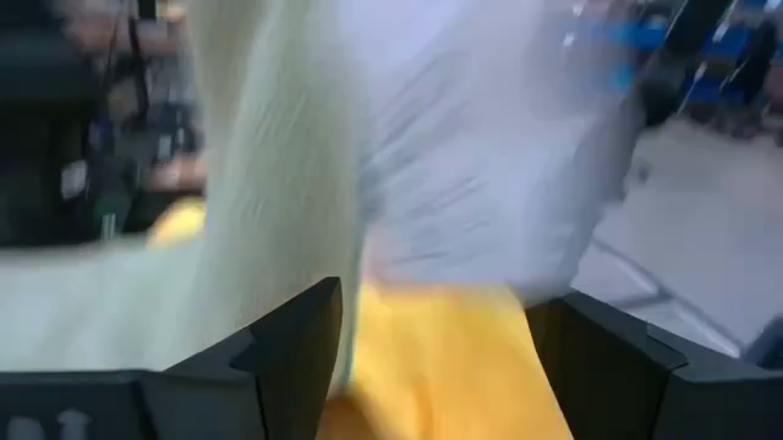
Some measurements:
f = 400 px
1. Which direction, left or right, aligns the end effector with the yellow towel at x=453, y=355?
Right
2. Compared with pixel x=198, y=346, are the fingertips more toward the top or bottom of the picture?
Top
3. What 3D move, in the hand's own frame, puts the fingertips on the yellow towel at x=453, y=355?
2.9 cm to the right / 12.2 cm down / 12.9 cm forward
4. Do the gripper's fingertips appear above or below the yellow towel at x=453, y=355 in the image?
Above
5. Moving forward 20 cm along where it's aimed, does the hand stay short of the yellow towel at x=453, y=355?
No
